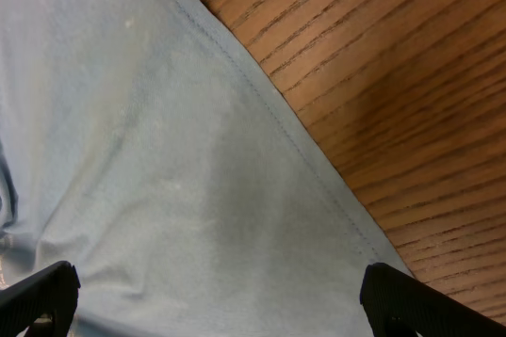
Query: Distance, please: fingertips to the grey cloth @ (141, 170). Reply in plain English.
Result: About 0.116 meters from the grey cloth @ (141, 170).
